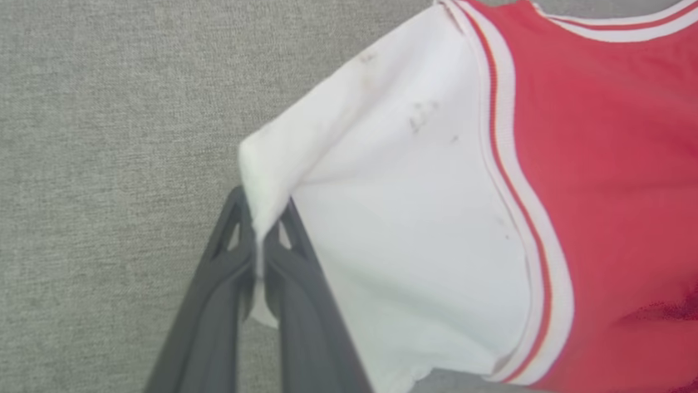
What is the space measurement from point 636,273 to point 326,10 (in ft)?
0.60

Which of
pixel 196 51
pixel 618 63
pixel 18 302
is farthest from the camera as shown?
pixel 618 63

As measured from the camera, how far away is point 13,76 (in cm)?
15.1

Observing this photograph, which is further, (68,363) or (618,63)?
(618,63)

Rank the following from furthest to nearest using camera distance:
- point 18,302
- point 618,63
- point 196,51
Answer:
point 618,63
point 196,51
point 18,302

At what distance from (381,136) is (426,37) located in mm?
58

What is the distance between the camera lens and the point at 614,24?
0.24 metres

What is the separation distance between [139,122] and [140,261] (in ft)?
0.19

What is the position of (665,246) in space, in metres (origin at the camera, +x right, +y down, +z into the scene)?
(0.140, 0.022, 0.206)

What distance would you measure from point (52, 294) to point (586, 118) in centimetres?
24.8

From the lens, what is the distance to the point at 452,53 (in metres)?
0.19

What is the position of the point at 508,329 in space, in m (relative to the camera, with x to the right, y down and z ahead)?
(0.060, 0.051, 0.174)

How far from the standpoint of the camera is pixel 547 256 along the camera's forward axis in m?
0.19

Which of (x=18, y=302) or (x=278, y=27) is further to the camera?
(x=278, y=27)

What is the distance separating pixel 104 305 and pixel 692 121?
28.7 centimetres

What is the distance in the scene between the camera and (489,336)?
6.82 inches

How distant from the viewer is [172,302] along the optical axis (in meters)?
0.15

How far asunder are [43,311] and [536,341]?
0.629 feet

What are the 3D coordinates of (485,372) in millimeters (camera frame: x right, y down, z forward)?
(54, 71, 181)

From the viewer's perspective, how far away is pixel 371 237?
0.16m

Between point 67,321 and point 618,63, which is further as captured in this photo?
point 618,63

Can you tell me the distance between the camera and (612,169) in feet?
0.70

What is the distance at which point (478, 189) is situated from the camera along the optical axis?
18.4cm
